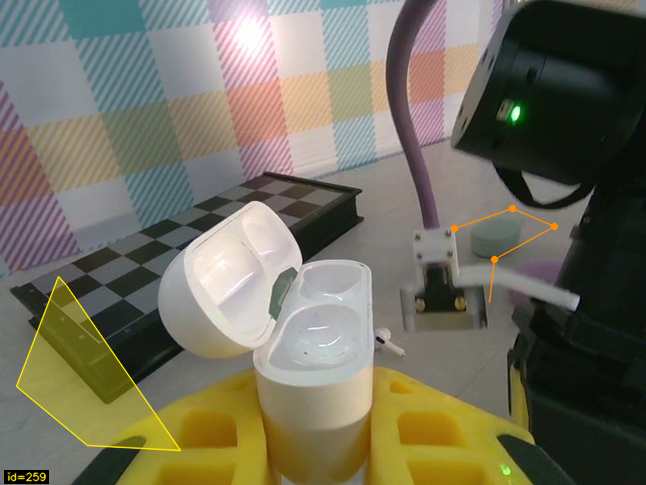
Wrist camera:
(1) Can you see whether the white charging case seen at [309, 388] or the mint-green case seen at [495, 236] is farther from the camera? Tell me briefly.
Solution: The mint-green case is further away.
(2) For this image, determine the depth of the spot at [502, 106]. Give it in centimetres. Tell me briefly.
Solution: I'd estimate 16.1 centimetres.
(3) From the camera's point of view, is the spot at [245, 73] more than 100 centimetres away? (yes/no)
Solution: No.
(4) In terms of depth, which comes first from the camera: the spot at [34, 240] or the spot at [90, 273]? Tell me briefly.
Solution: The spot at [90, 273] is nearer.
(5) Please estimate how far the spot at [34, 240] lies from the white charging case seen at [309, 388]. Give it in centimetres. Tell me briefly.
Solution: Straight line: 61.7 centimetres.
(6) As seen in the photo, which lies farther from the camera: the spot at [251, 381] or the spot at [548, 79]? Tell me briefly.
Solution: The spot at [548, 79], it's more distant.
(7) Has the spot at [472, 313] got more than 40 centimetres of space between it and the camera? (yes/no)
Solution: No.
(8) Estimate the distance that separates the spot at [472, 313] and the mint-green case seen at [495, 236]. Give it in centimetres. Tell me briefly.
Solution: That's roughly 24.9 centimetres.
